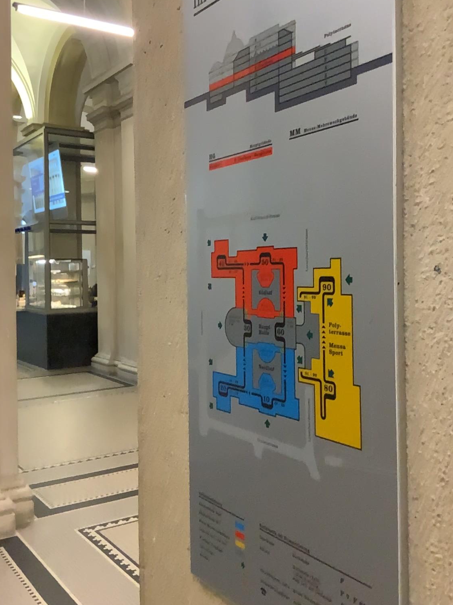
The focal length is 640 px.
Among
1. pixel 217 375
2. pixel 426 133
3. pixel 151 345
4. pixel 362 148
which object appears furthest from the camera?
pixel 151 345

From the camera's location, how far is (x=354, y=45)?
2.24 ft

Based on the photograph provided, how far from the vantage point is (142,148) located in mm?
1130

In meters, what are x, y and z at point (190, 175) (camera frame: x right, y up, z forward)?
(-0.05, 0.19, 0.98)

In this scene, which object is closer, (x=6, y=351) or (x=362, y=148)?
(x=362, y=148)

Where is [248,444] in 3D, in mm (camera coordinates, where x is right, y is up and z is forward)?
(29, -192, 880)

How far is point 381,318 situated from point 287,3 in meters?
0.41

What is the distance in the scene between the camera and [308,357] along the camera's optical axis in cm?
77

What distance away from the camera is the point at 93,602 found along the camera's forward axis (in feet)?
10.7

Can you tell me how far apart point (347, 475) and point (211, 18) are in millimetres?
650

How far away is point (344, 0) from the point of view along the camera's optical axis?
69cm

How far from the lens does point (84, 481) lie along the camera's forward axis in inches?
194

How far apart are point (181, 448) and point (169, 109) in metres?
0.55

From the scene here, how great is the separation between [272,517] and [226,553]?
0.14 metres

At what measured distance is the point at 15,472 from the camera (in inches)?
171

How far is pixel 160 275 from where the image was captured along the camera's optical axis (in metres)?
1.10

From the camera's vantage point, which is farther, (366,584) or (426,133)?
(366,584)

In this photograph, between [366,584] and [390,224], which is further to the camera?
[366,584]

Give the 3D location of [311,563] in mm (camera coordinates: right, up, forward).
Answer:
(102, -310, 782)

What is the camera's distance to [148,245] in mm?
1129

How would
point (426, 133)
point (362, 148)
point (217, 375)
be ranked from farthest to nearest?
point (217, 375), point (362, 148), point (426, 133)

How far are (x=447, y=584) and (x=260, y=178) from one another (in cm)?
51

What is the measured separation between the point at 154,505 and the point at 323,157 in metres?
0.71
